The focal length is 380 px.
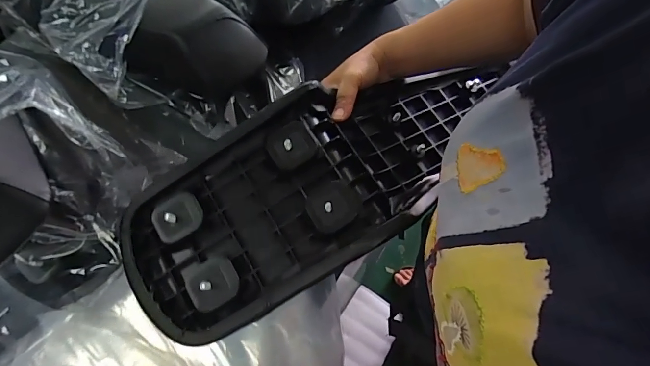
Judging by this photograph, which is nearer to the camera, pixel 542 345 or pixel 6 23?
pixel 542 345

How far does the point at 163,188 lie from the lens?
1.337 feet

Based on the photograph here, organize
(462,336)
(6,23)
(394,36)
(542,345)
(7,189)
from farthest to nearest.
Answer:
(6,23), (394,36), (7,189), (462,336), (542,345)

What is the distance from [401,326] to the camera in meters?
1.156

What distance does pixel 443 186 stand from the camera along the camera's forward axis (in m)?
0.296

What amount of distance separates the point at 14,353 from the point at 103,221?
0.178 m

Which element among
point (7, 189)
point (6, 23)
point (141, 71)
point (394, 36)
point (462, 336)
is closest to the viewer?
point (462, 336)

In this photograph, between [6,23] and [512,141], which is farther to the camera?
[6,23]

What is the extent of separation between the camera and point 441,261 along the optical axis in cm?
27.4

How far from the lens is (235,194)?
0.410m

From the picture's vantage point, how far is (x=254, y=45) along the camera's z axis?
51.5 centimetres

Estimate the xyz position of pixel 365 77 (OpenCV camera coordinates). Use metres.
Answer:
(0.050, -0.129, 0.468)

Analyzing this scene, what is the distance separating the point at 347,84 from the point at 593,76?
10.97 inches

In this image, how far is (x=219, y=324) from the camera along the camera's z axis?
1.189 feet

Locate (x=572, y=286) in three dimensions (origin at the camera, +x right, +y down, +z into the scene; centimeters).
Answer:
(13.0, 5.5, 20.1)

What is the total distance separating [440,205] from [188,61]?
1.227 feet

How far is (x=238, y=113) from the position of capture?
56.9 centimetres

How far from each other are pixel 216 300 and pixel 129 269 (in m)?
0.099

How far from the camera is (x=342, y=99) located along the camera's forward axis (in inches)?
17.81

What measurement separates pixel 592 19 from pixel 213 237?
36.0 centimetres

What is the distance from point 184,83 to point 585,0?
45.2cm

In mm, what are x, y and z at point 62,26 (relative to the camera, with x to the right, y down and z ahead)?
(-347, -207, 505)

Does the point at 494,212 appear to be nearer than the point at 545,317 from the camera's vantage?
No
